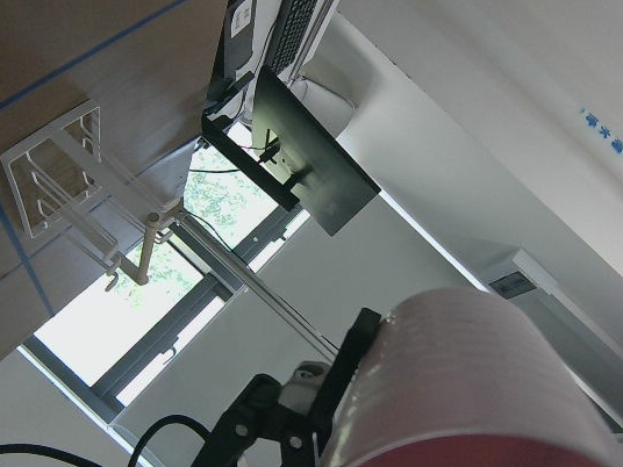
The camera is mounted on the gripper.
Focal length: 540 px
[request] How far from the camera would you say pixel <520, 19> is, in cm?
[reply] 246.7 cm from the camera.
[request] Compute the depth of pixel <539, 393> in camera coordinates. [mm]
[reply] 169 mm.
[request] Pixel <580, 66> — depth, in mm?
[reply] I'd estimate 2488 mm.
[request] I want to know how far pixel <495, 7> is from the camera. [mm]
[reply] 2442 mm from the camera.
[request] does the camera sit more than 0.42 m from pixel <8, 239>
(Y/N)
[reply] Y
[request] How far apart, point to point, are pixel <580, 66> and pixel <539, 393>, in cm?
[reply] Roughly 272.2 cm in a straight line.
